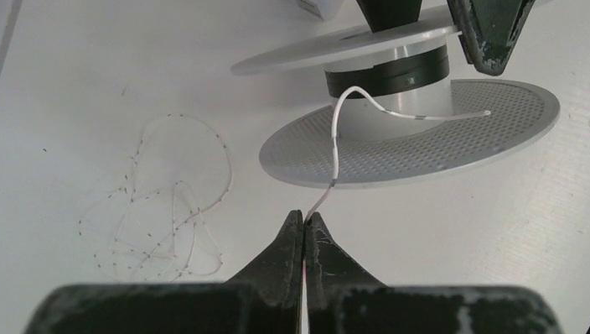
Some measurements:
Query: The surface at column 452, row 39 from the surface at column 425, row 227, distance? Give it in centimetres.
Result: 18 centimetres
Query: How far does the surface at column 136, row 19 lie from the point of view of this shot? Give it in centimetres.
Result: 42 centimetres
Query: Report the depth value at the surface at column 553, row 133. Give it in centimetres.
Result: 31 centimetres
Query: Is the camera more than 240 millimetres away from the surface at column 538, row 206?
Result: Yes
